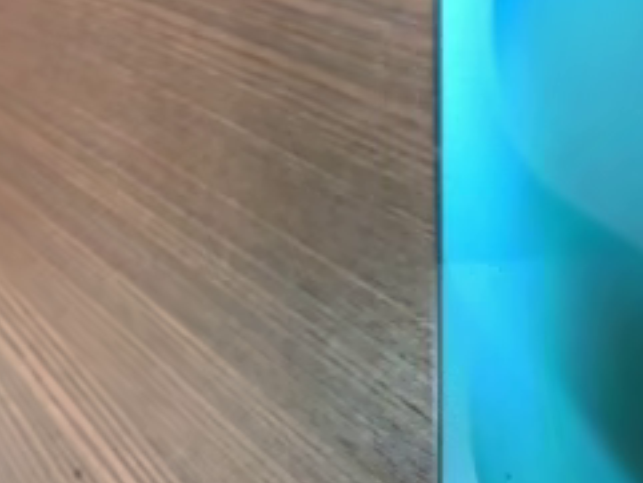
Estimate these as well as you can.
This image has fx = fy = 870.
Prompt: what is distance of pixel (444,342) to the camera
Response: About 118mm

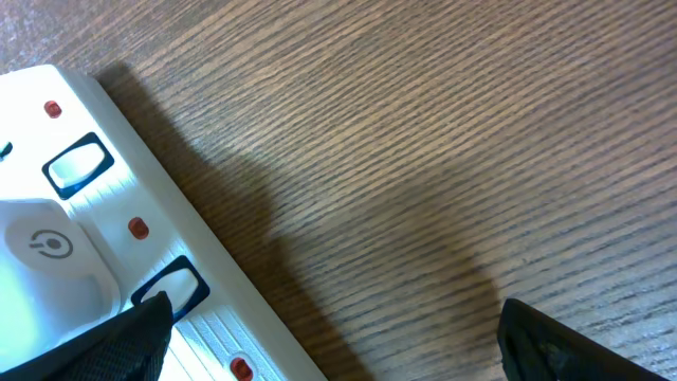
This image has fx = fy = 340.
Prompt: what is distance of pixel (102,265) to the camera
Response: About 107mm

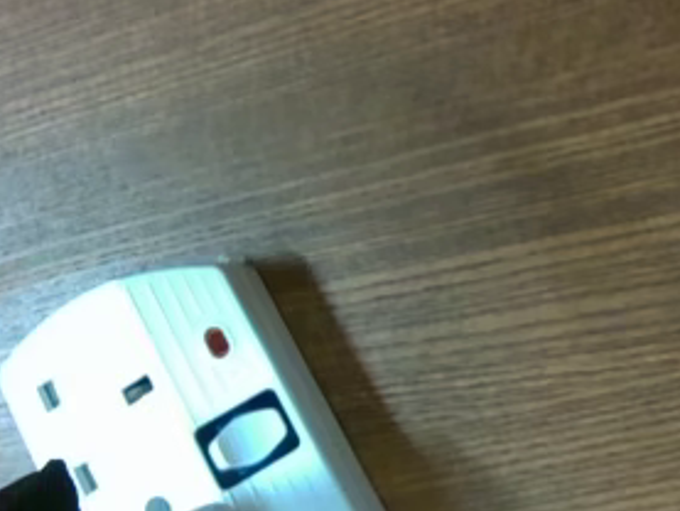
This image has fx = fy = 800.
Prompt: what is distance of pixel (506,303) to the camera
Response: About 186mm

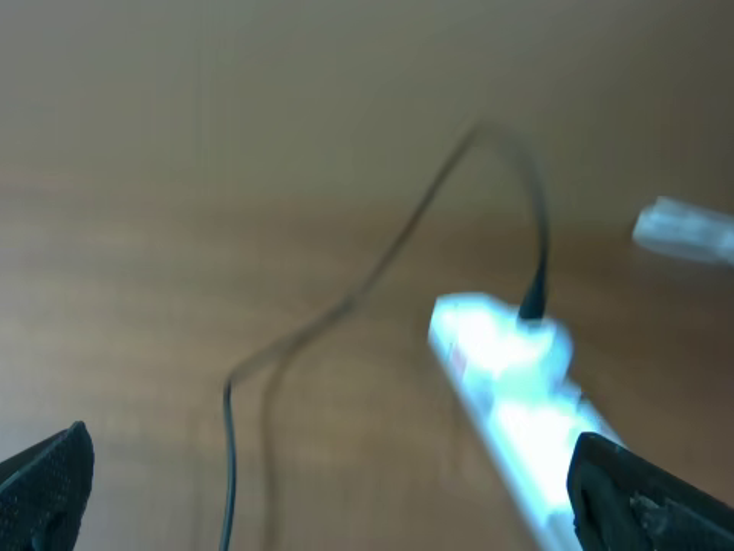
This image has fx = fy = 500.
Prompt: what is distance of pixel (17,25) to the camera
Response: About 522mm

